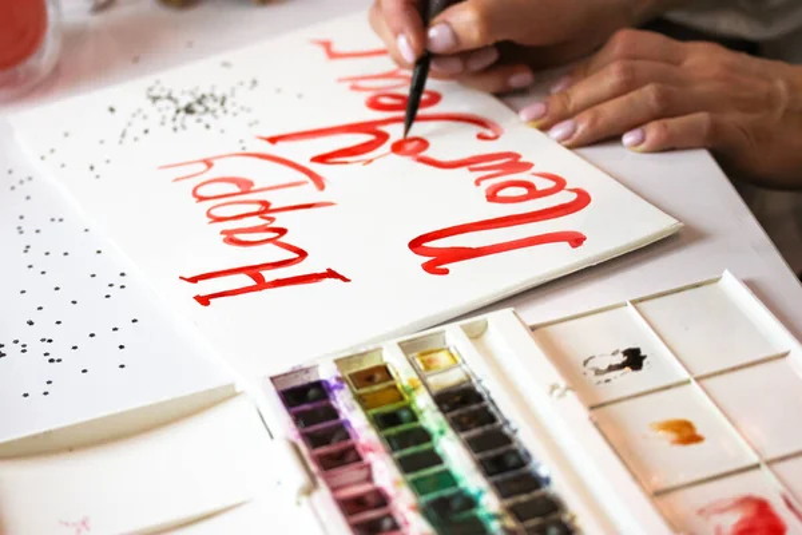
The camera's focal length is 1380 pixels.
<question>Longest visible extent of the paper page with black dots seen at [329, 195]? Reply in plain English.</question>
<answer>I'd say 32.4 cm.</answer>
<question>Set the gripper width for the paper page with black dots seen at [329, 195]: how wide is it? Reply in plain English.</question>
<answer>Looks like 17.0 cm.</answer>
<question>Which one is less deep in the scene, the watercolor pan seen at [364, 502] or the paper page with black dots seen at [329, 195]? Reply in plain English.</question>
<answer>The watercolor pan is in front.</answer>
